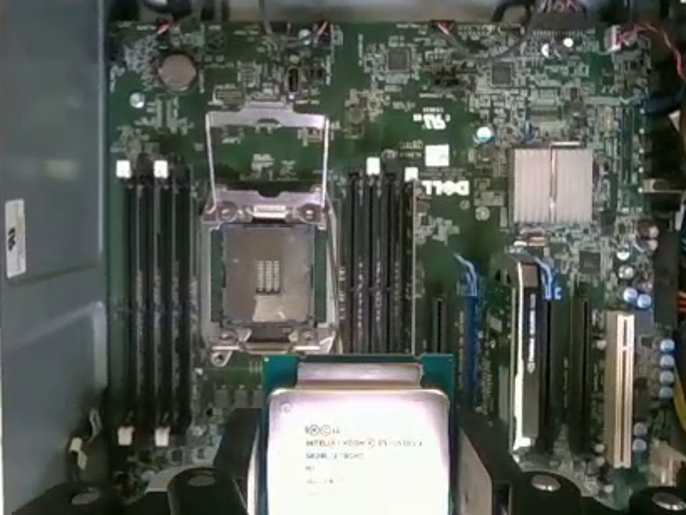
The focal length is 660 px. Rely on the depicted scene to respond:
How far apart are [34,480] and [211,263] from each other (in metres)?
0.141

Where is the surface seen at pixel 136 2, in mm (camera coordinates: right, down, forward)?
(-120, -149, 372)

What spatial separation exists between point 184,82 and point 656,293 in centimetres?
28.9

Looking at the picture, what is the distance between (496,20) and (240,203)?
182 mm

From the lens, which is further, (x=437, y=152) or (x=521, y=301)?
(x=437, y=152)

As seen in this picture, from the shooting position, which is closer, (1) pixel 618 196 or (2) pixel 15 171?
(2) pixel 15 171

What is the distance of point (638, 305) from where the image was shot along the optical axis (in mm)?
379

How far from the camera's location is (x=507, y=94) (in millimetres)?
372

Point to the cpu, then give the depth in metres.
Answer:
[355, 479], 0.154 metres

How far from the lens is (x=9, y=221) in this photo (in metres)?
0.250

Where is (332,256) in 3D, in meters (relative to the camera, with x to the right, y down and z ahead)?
(-0.006, -0.001, 0.372)

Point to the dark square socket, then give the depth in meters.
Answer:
(263,281), 0.371 meters

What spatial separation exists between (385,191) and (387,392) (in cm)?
22.3

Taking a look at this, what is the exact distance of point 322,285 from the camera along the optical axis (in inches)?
14.68

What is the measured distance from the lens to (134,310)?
36.7 centimetres

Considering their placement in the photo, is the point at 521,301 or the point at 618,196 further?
the point at 618,196

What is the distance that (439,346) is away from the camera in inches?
14.76

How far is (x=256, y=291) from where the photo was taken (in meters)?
0.371

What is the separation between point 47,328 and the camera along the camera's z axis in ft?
0.962
